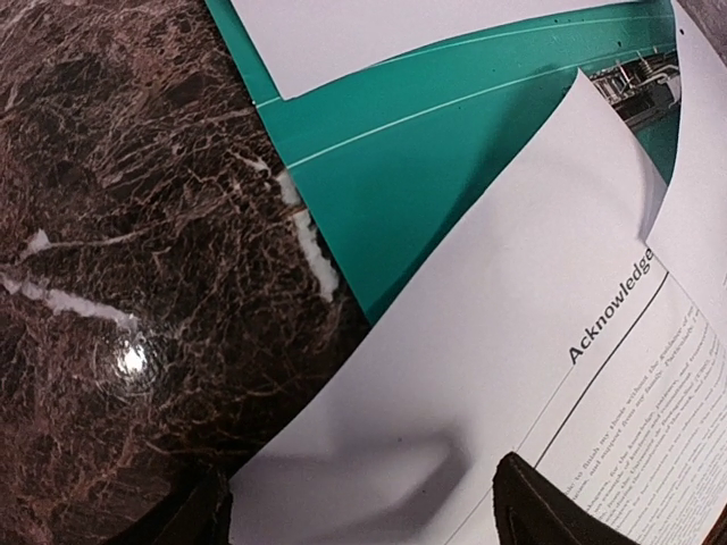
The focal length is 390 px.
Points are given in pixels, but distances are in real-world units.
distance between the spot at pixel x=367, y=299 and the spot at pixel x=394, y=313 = 9 mm
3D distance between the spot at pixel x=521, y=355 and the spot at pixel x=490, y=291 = 24 mm
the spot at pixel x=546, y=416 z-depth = 112 mm
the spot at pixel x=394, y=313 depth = 107 mm
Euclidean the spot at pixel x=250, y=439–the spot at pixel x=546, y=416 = 93 mm
